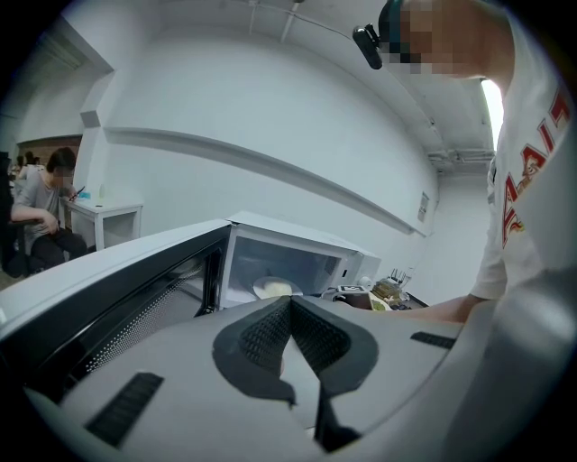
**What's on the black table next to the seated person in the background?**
The table beside the seated person is white, not black, and there are a few small items on it.

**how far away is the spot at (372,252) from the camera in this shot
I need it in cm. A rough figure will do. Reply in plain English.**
Maybe 189 cm.

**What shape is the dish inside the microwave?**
It looks round.

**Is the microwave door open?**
Yes, it's open.

